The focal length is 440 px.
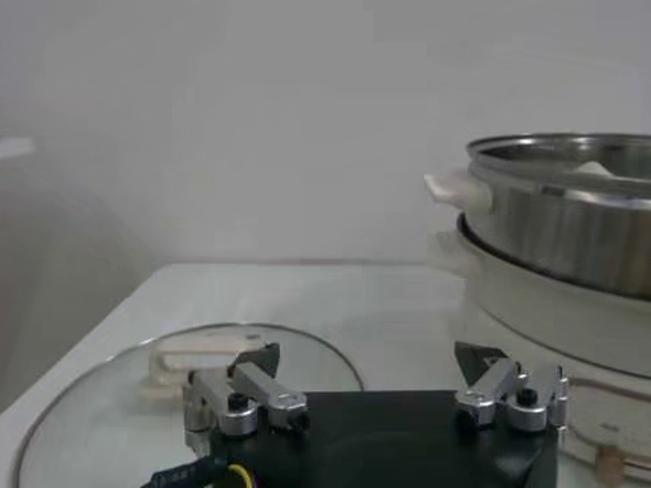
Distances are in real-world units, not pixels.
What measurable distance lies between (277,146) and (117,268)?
34.3 centimetres

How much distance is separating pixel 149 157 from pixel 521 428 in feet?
2.150

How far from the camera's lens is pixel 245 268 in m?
0.696

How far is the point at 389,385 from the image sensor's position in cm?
42.0

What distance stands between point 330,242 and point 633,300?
48.2 centimetres

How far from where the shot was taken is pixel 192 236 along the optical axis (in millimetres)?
712

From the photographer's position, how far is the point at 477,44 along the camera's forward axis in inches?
23.33

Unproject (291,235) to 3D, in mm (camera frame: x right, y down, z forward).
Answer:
(-54, -14, 700)

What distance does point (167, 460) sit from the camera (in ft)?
1.116

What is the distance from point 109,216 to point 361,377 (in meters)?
0.504

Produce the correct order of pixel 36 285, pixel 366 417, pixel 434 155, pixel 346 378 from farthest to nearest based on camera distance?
pixel 36 285 → pixel 434 155 → pixel 346 378 → pixel 366 417

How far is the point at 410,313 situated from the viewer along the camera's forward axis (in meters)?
0.546

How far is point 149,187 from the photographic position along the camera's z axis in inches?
27.20

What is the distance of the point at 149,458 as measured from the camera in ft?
1.125

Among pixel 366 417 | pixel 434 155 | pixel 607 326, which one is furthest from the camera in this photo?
pixel 434 155

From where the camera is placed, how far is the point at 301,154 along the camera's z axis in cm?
65.9

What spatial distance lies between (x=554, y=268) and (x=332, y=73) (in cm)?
44.7

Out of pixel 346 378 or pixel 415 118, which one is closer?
pixel 346 378

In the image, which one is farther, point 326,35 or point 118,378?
point 326,35

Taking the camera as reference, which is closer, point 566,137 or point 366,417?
point 366,417

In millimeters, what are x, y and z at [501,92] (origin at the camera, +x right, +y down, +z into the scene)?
(253, -217, 611)

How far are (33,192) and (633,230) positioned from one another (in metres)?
0.793

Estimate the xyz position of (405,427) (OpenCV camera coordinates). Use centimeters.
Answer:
(2.8, 6.4, 15.1)
